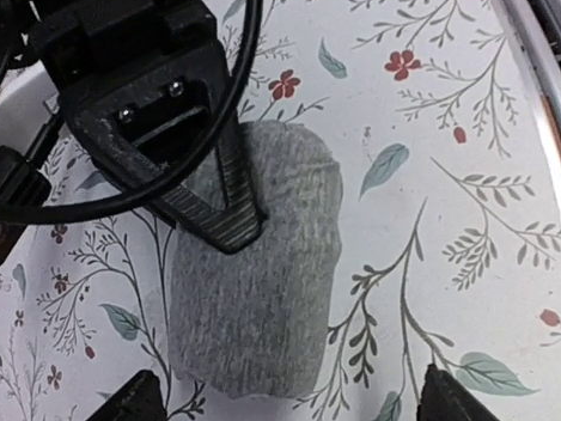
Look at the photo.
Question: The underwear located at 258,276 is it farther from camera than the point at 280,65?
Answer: Nope

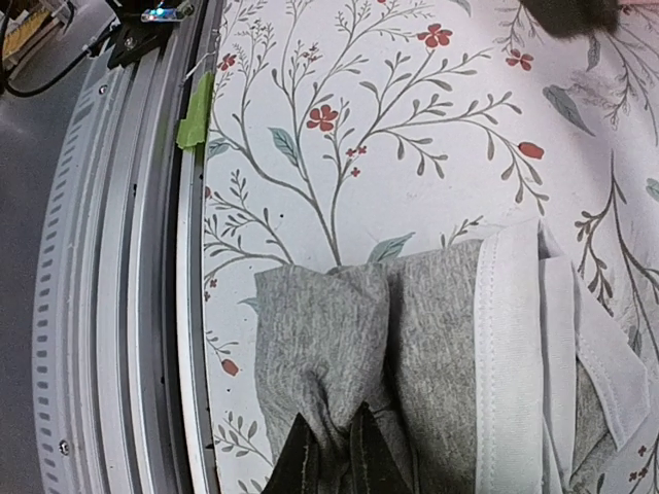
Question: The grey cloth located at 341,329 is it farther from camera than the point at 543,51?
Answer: Nope

